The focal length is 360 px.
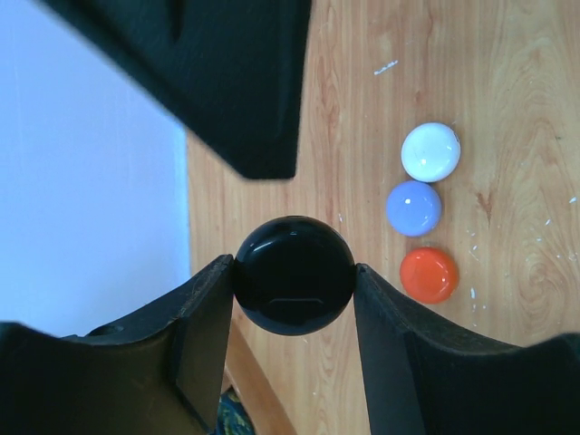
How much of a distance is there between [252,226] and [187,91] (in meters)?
0.447

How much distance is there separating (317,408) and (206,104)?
0.448 metres

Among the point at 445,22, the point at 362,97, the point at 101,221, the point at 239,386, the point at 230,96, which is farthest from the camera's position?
the point at 101,221

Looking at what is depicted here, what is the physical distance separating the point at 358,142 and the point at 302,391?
12.45 inches

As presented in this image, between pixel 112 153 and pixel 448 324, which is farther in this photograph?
pixel 112 153

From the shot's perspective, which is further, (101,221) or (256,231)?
(101,221)

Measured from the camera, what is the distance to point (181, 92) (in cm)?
6.3

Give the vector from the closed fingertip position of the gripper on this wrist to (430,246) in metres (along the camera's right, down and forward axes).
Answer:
(0.122, 0.005, 0.166)

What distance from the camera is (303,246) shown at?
0.131 m

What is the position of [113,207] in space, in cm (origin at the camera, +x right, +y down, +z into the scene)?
(-30.4, -2.3, 58.7)

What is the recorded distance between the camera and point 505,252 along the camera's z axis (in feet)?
0.893

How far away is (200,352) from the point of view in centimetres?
9.6

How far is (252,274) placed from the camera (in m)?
0.132

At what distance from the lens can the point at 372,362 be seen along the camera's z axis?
0.357 ft

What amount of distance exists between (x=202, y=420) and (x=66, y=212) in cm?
55.4

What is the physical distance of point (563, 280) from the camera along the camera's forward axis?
24.7 centimetres

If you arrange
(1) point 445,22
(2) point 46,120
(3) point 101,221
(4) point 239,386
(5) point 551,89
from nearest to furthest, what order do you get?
(5) point 551,89 < (1) point 445,22 < (4) point 239,386 < (2) point 46,120 < (3) point 101,221

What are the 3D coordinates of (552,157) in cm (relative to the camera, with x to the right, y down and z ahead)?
(18.1, -4.5, 24.7)

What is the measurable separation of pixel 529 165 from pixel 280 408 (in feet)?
1.367

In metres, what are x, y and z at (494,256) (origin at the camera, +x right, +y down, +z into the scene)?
(0.157, 0.029, 0.278)

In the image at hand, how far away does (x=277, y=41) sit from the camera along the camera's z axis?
6.1cm

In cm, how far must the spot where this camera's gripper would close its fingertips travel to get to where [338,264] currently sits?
2.4

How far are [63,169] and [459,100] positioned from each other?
548 mm

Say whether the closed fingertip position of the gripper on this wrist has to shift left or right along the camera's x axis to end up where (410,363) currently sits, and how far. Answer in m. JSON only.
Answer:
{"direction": "right", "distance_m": 0.025}

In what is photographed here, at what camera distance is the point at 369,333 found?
0.113 m

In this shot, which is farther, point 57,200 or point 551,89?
point 57,200

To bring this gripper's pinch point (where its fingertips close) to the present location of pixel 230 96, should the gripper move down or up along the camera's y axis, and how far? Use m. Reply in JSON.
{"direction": "up", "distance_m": 0.041}
